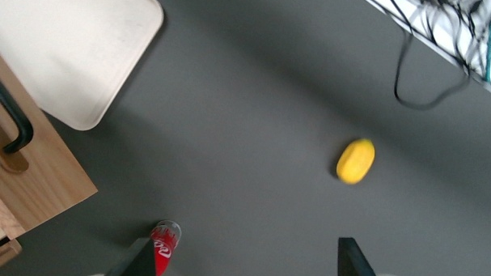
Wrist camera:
- Fingertips to the yellow lemon-like fruit @ (x=354, y=163), what's the distance? Give it in centimetres.
- 43.9 centimetres
- Tell me the sideways offset of the handle @ (x=26, y=132) relative to the end effector. Give it in centimetres.
- left: 21.9 centimetres
- Does the TCP fall short of the handle @ (x=26, y=132) after 7 centimetres along its heading? Answer yes or no.
- yes
- From what the wrist cam shows, up or down to be dead-on the handle @ (x=26, y=132)?
- up
